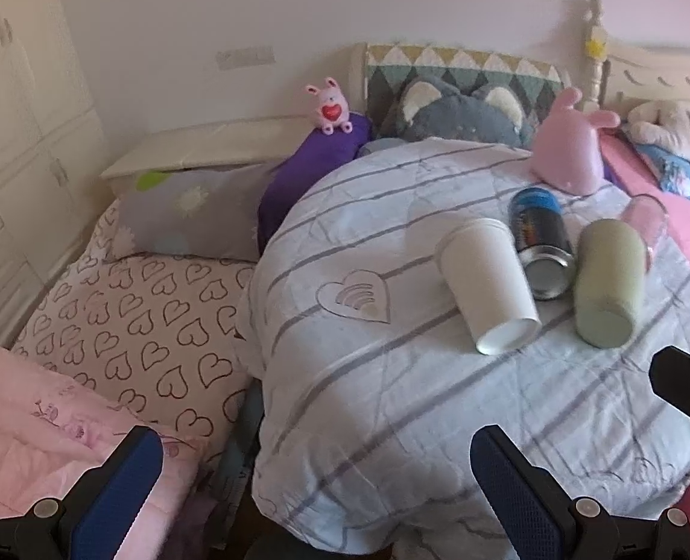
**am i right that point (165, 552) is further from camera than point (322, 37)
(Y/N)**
N.

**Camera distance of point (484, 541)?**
Approximately 8.7 inches.

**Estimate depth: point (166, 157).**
Approximately 52.3 inches.

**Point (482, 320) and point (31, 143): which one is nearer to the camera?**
Point (482, 320).

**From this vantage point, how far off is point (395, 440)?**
Approximately 9.3 inches.

